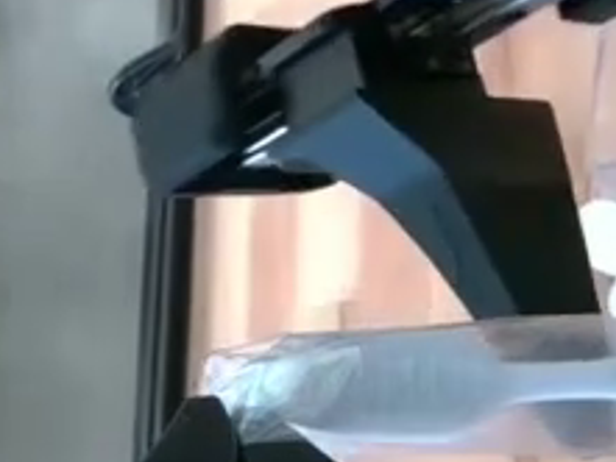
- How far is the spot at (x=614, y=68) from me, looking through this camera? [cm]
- Estimated at 45.9cm.
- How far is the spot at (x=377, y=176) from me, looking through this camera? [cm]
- Estimated at 20.3cm.
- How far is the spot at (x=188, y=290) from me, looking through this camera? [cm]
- Estimated at 61.7cm.
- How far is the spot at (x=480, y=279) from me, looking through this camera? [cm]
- Estimated at 19.3cm.
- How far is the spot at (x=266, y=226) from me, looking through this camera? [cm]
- Estimated at 58.3cm.
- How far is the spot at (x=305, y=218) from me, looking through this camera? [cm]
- Estimated at 56.2cm.
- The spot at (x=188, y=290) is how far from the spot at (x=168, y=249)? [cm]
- 3.9cm
